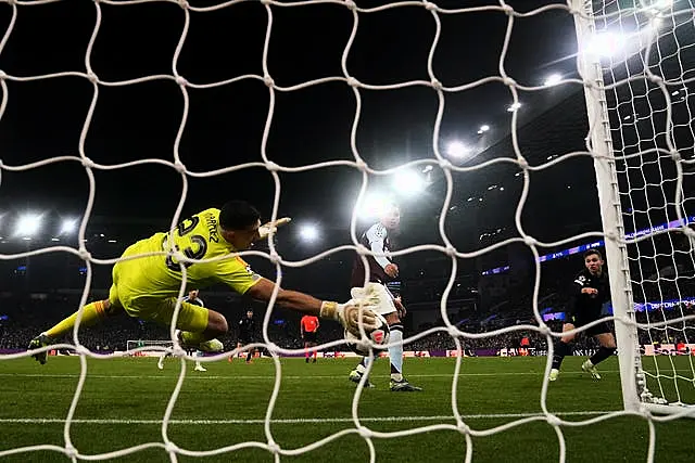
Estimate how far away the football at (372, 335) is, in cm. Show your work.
Edges: (350, 349), (388, 328)
Actual span ≈ 27.8 cm
Apparent span = √((388 - 350)² + (349 - 328)²) = 43 px
Focal length ≈ 590 px
Depth = focal length · actual span / apparent span = 590 · 27.8 / 43 = 381.4 cm
